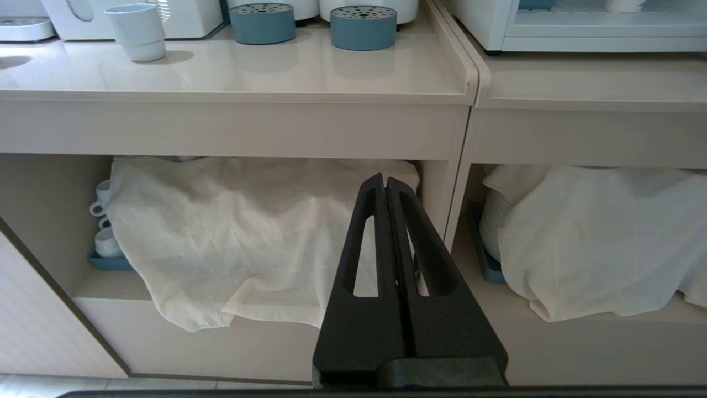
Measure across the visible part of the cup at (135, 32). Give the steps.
True span ≈ 7.3 cm
Edges: (115, 39), (162, 24)
Span in the image = √((162 − 115)² + (39 − 24)²) = 49 px
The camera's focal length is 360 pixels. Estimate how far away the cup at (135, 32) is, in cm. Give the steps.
Distance = focal length × true span / span in the image = 360 × 7.3 / 49 = 53.6 cm
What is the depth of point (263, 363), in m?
0.967
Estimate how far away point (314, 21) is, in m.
0.785
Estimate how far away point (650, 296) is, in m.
0.755
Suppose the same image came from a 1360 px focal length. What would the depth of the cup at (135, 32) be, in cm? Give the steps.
Distance = focal length × true span / span in the image = 1360 × 7.3 / 49 = 202.6 cm
